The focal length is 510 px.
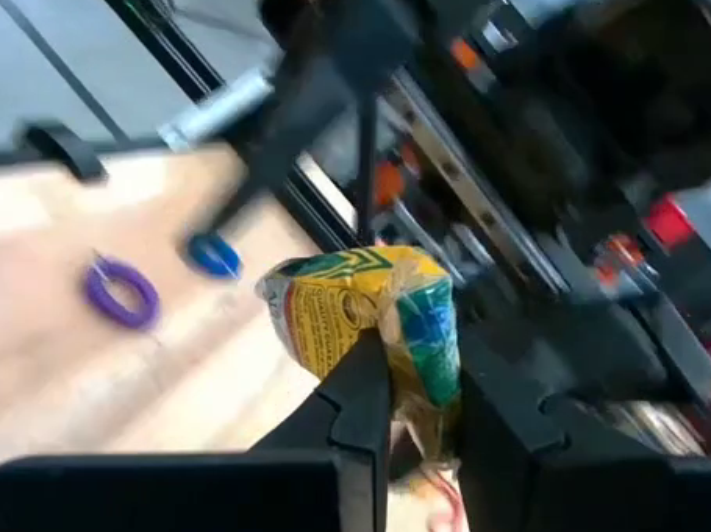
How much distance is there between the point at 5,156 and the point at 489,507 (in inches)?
15.49

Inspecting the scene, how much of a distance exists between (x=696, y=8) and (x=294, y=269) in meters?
0.102

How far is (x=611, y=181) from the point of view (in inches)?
5.77

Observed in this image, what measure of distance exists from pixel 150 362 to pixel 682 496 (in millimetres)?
338

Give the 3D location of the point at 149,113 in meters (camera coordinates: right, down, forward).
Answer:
(-0.871, -0.647, 2.140)

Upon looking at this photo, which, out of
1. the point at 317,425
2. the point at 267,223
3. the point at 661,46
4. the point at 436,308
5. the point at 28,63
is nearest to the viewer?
the point at 317,425

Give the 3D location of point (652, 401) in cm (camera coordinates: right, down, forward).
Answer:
(9.1, 4.2, 15.2)

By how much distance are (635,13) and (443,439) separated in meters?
0.105

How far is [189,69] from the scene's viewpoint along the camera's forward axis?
610 mm

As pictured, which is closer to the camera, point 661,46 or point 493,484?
point 493,484

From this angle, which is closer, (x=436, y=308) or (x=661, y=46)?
(x=436, y=308)

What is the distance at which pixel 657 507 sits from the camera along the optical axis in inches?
1.47

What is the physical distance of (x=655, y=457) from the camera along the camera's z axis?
0.124 feet

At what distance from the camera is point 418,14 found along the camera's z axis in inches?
5.47

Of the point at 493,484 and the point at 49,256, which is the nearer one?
the point at 493,484

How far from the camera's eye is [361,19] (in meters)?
0.122

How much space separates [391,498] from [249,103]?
16.57 inches

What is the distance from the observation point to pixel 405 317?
85mm

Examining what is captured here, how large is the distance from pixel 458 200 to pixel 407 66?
46 millimetres

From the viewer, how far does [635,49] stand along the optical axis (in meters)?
0.120

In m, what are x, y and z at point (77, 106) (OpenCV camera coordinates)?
(-1.002, -0.574, 1.825)

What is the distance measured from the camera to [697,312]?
428.4 cm

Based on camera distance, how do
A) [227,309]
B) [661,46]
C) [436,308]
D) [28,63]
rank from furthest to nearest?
1. [28,63]
2. [227,309]
3. [661,46]
4. [436,308]
